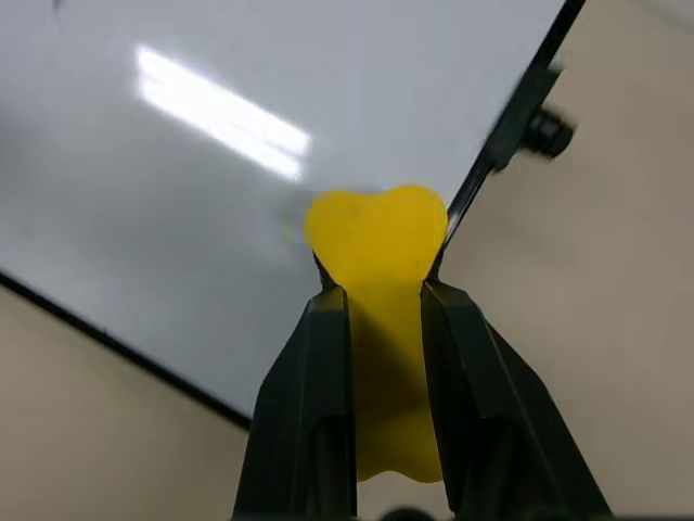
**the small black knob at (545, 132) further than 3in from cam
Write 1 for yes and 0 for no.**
1

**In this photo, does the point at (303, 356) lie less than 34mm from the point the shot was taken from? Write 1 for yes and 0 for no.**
0

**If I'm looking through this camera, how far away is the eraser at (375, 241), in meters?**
That's 0.098m.

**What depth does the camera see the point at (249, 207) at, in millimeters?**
Roughly 134mm.

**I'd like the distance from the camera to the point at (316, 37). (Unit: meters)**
Depth: 0.132m.

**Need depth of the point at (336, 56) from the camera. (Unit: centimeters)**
13.2cm, roughly.

